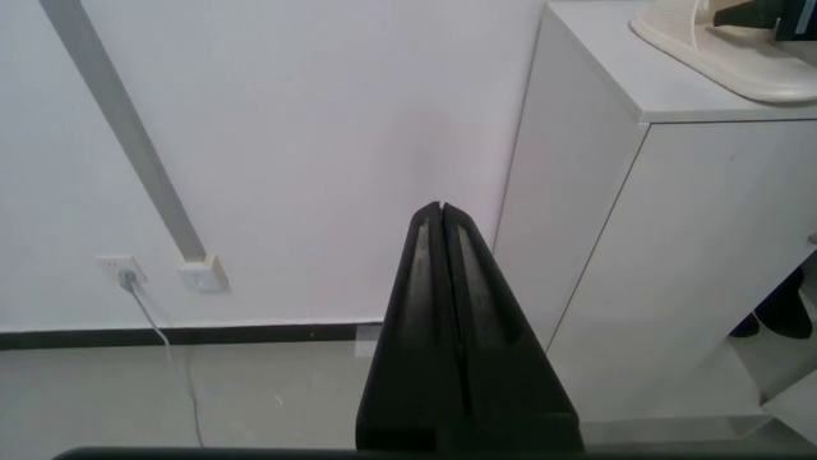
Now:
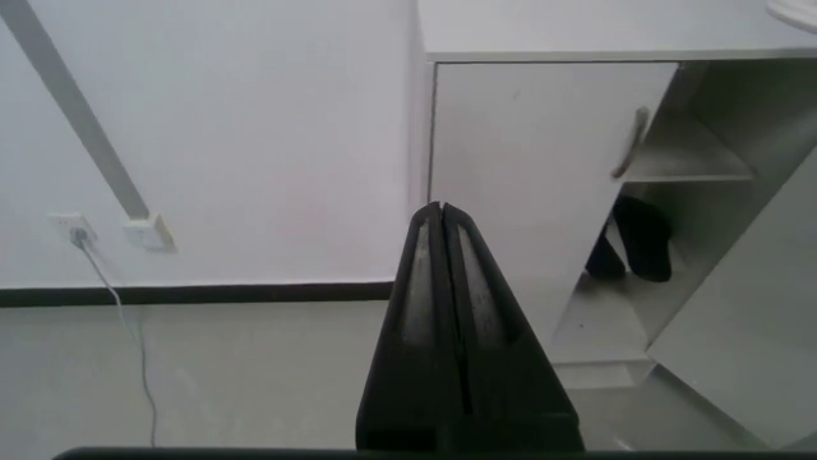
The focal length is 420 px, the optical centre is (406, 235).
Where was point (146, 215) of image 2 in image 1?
[202, 257]
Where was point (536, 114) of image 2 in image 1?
[756, 183]
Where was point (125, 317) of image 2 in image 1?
[173, 358]
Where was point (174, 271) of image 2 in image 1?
[227, 312]
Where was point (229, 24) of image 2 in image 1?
[321, 55]
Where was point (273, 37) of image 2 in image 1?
[371, 69]
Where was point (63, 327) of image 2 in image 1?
[107, 371]
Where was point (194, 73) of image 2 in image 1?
[275, 108]
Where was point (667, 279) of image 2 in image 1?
[807, 336]
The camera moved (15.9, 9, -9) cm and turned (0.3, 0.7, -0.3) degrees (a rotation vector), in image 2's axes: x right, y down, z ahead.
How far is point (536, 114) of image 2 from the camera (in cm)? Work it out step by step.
In image 1: (756, 183)
Lens distortion: small
Corrected for the turn = (756, 183) rotated by (-0.3, -0.7, 0.3) degrees = (747, 188)
Shift in x = 747 - 536 = 211 px
Pixels from centre = 747 - 406 = 341 px
Depth = (focal length * move right - pixels from centre * move ahead) / shift = (420 * 15.9 - 341 * (-9)) / 211 = (6678 - (-3069)) / 211 = 9747 / 211 = 46.2 cm
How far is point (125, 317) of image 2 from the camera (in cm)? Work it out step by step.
In image 1: (173, 358)
Lens distortion: small
Corrected for the turn = (173, 358) rotated by (-0.3, -0.7, 0.3) degrees = (165, 360)
Shift in y = 360 - 317 = 43 px
Pixels from centre = 360 - 235 = 125 px
Depth = (focal length * move down - pixels from centre * move ahead) / shift = (420 * 9 - 125 * (-9)) / 43 = (3780 - (-1125)) / 43 = 4905 / 43 = 114.1 cm
